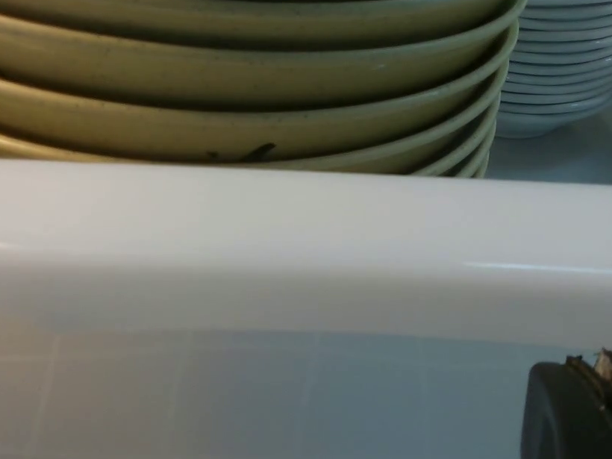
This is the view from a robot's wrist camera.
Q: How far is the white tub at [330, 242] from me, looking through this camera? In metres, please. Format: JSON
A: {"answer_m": 0.127}
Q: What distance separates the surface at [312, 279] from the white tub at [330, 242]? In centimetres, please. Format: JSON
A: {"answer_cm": 0.8}
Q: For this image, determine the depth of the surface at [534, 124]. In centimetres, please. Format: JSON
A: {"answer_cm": 39.2}
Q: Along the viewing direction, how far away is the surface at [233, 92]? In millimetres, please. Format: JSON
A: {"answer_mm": 173}
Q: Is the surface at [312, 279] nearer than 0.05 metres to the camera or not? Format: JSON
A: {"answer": false}
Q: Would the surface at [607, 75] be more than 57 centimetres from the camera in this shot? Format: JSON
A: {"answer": false}
